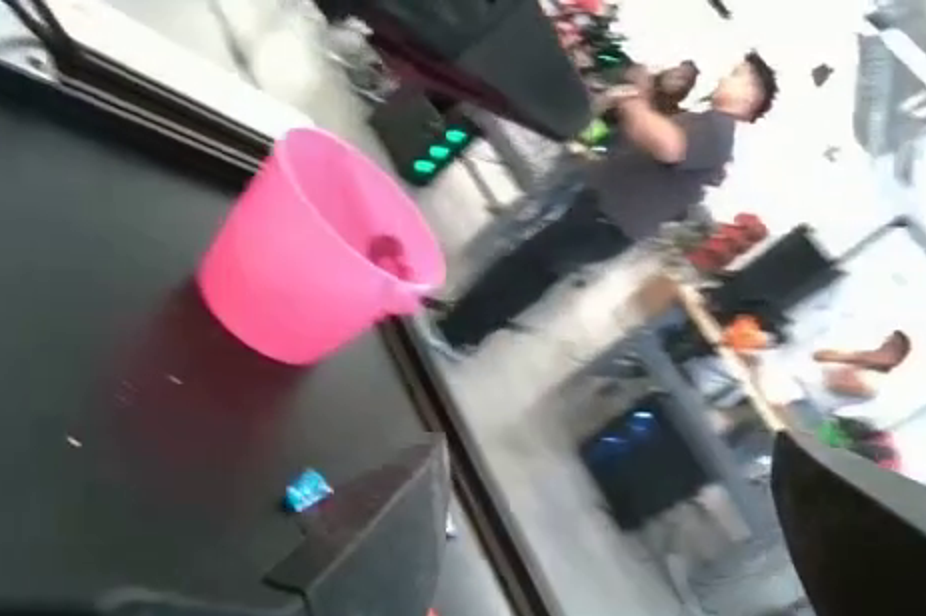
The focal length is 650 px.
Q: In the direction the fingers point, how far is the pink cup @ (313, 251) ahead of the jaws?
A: Approx. 0.306 m.
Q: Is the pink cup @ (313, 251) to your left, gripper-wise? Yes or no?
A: Yes.
